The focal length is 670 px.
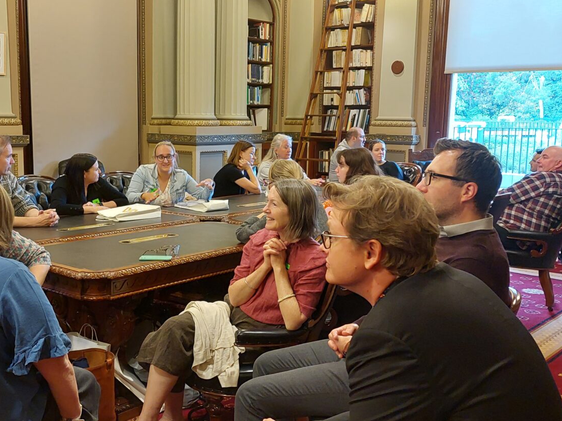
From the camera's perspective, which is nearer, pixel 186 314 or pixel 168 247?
pixel 186 314

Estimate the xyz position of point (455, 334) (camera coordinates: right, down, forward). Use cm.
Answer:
(32, 23, 128)

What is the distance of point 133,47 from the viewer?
750cm

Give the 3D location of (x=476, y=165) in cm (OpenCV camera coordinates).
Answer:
(69, -16, 247)

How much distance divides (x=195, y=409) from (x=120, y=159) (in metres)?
5.14

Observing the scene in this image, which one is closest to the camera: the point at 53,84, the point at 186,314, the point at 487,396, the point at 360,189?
the point at 487,396

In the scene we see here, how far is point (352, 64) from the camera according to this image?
8.51 metres

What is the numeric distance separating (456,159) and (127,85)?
569cm

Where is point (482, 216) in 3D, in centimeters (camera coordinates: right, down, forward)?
(70, 2, 243)

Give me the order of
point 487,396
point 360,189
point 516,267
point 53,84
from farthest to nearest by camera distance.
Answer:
point 53,84 → point 516,267 → point 360,189 → point 487,396

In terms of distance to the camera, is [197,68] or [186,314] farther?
[197,68]

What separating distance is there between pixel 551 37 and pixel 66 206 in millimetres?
5542

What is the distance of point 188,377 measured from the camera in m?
2.42

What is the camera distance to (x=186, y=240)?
3.34 metres

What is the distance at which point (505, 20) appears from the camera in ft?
25.0

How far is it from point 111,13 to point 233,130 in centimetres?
185

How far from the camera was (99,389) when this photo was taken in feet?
6.46

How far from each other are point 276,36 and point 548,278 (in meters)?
5.12

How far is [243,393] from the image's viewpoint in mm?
2135

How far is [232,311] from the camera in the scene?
262 cm

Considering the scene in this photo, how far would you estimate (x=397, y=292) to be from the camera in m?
1.37

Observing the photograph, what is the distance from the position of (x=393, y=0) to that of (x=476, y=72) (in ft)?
4.14

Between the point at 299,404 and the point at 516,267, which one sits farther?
the point at 516,267
